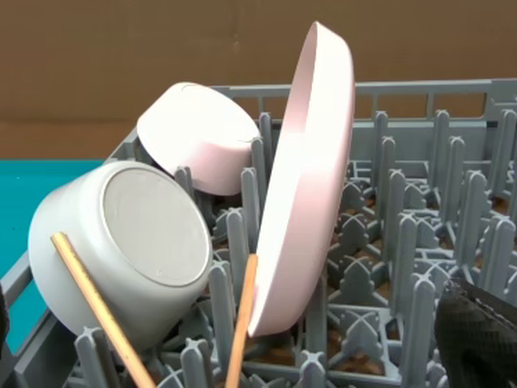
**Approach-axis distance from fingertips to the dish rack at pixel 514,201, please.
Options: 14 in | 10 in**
10 in

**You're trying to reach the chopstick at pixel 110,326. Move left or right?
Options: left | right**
left

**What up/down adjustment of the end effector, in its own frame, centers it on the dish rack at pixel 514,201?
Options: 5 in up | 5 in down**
5 in down

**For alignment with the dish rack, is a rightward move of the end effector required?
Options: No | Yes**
Yes

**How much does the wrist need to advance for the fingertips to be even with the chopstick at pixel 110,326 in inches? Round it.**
3 in

